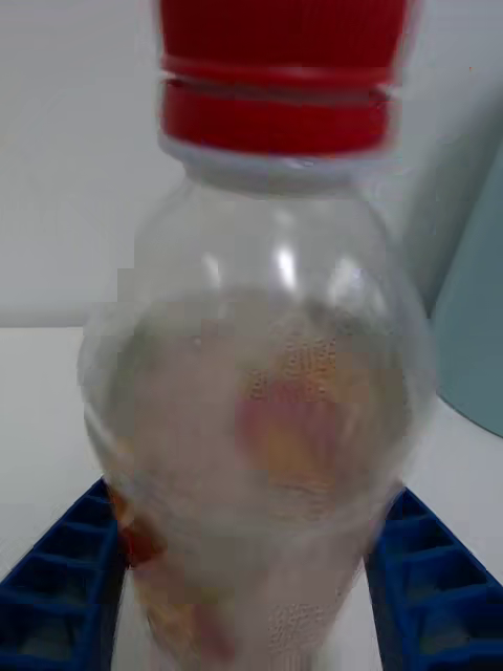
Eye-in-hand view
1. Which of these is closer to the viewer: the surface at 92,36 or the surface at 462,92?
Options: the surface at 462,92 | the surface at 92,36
the surface at 92,36
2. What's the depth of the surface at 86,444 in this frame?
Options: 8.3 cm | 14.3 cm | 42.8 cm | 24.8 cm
24.8 cm
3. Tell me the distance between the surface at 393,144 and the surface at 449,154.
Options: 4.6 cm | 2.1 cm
4.6 cm
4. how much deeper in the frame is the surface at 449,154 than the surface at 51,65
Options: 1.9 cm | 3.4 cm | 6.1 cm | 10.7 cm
6.1 cm
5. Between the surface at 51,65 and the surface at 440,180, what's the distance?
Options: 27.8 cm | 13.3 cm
27.8 cm
